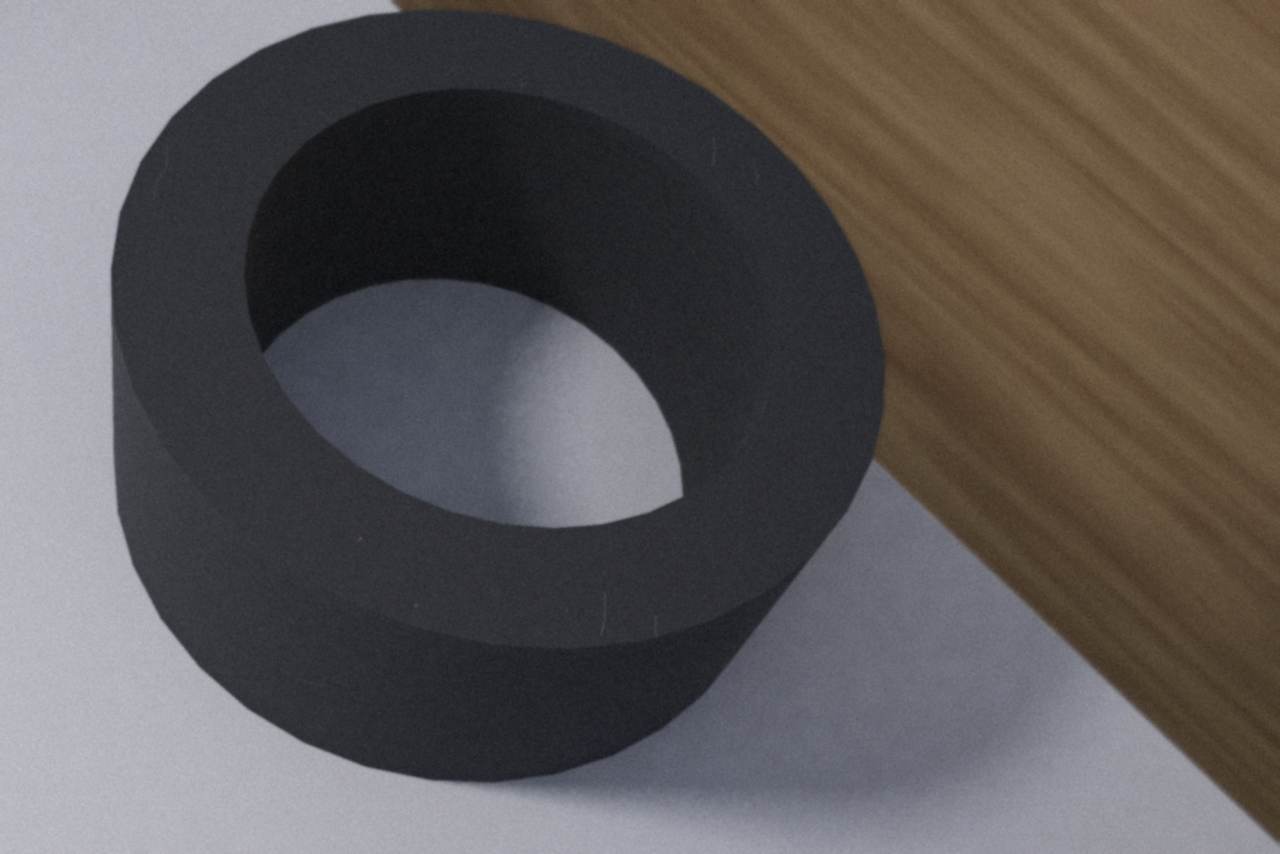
Along the camera's viewing axis, the spot at [283, 456] is 0.19 meters out.
In this image, the depth of the spot at [760, 159] is roughly 0.24 meters.
The 3D distance between the spot at [760, 159] and the spot at [283, 456] comes to 0.09 meters.
Of the spot at [797, 261] and the spot at [1254, 624], the shallower in depth is the spot at [797, 261].
